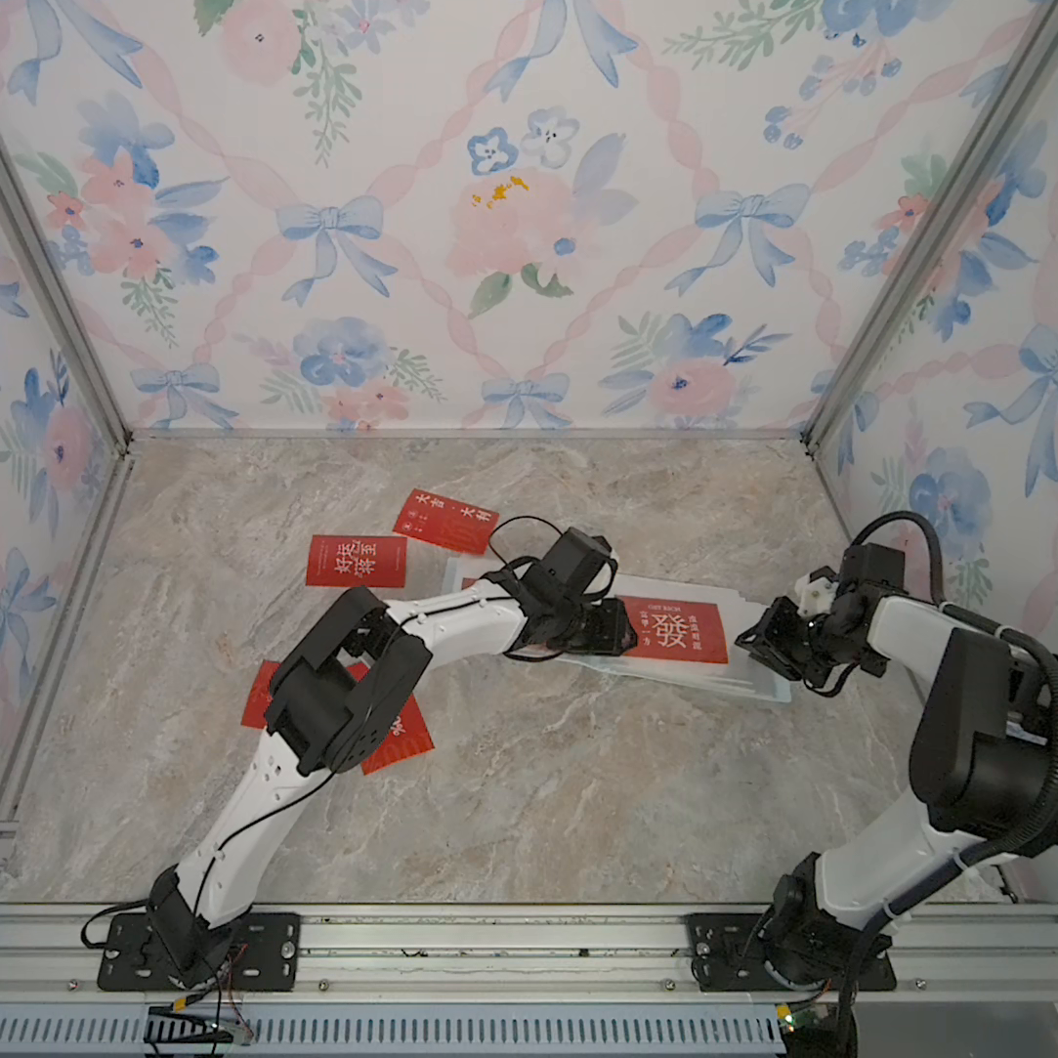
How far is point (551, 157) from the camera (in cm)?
91.7
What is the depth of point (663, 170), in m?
0.93
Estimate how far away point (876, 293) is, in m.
1.06
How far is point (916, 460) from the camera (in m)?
1.03
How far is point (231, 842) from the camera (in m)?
0.62
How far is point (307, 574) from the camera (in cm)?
105.6
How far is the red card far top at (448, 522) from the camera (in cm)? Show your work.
Physical size ≈ 14.2 cm
Endpoints: (404, 509), (493, 535)
Apparent size = √((493 - 404)² + (535 - 509)²) = 93 px
Focal length ≈ 730 px
Distance from the camera = focal length · physical size / apparent size = 730 · 14.2 / 93 = 111.5 cm
